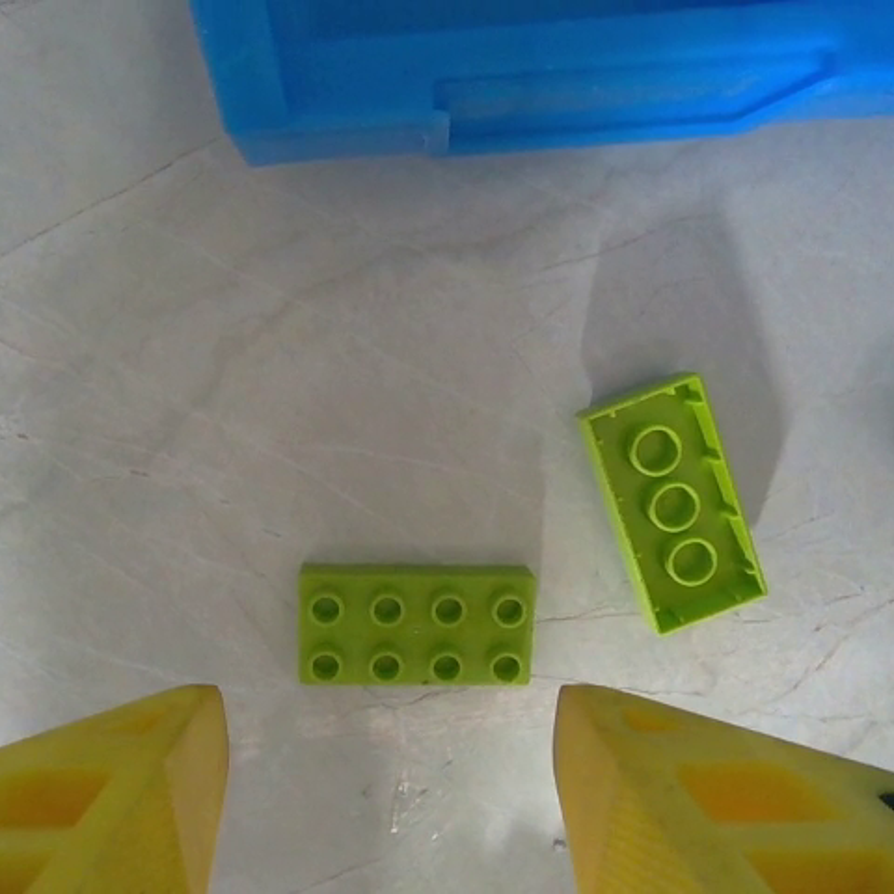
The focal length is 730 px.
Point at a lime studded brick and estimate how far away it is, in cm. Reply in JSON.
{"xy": [380, 624], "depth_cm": 19.1}
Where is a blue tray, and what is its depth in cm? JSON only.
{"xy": [317, 79], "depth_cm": 13.2}
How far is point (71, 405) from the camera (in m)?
0.193
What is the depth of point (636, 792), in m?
0.068
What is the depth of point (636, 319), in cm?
19.4
